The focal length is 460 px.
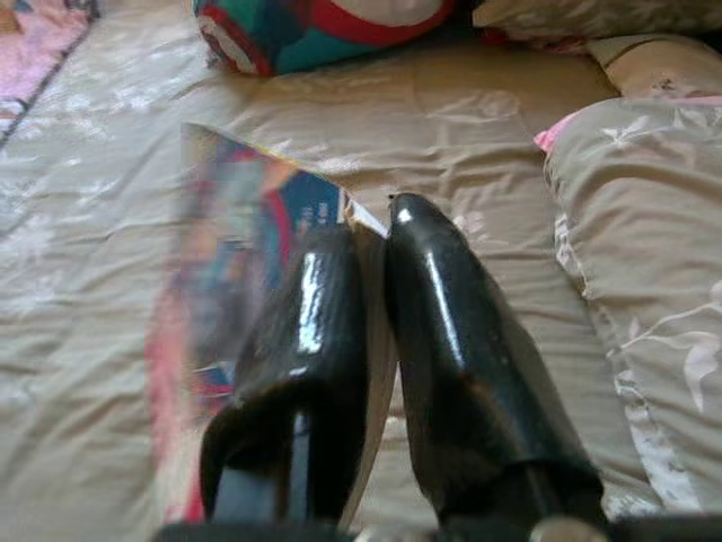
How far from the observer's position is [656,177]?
0.40 meters

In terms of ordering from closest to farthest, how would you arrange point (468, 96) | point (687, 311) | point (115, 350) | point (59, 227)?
point (687, 311) → point (115, 350) → point (59, 227) → point (468, 96)

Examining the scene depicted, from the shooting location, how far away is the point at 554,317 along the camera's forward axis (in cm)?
43.8

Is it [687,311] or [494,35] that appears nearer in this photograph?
[687,311]

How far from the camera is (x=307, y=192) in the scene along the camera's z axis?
0.384 ft

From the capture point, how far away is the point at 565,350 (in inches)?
16.28

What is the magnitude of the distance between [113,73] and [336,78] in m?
0.43

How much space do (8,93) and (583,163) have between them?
92.1cm

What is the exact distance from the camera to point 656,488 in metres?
0.31

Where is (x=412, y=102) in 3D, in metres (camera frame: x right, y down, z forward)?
(0.086, -0.258, 0.694)

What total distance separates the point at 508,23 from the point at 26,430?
791mm

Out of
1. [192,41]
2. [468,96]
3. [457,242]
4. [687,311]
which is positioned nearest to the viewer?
[457,242]

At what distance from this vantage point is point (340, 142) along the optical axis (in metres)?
0.64

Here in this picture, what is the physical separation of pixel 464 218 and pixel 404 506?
0.33 meters

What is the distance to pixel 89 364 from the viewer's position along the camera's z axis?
44.1 centimetres

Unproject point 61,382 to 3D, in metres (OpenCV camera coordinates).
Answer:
(-0.285, 0.111, 0.429)

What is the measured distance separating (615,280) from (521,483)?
38.0 centimetres

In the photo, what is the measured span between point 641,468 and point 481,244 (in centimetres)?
26.1

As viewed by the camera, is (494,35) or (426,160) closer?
(426,160)

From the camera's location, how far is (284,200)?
0.12 m

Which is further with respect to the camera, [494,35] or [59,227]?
[494,35]

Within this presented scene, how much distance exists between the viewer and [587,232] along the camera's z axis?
17.13 inches

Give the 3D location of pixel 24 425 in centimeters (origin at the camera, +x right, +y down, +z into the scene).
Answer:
(-30.2, 14.3, 40.4)
